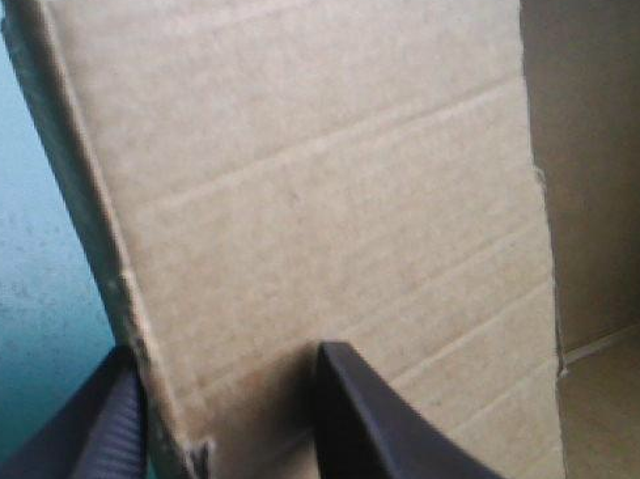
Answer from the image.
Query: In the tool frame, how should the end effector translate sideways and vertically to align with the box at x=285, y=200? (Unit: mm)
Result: Right: 9 millimeters / up: 35 millimeters
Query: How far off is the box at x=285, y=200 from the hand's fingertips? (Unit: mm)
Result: Approximately 37 millimeters
